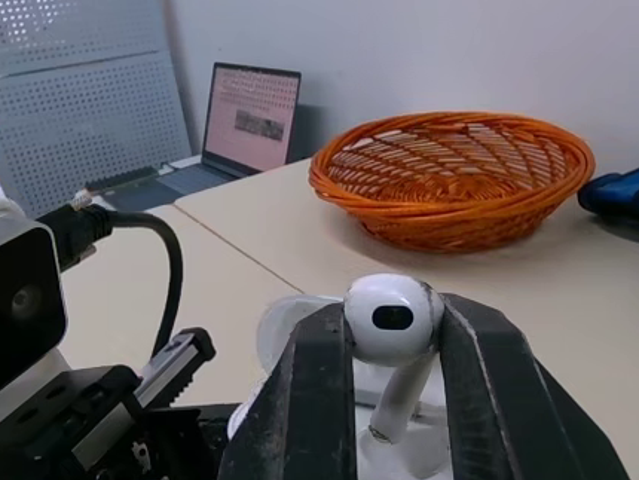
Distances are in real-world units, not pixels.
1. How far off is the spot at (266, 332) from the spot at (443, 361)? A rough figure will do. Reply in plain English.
The direct distance between the spot at (443, 361) and the spot at (266, 332) works out to 5 centimeters.
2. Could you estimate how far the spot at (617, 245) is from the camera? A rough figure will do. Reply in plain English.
From where the picture was taken, the spot at (617, 245) is about 59 centimeters away.
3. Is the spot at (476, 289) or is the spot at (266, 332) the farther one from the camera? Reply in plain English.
Seen from the camera, of the spot at (476, 289) and the spot at (266, 332) the further one is the spot at (476, 289).
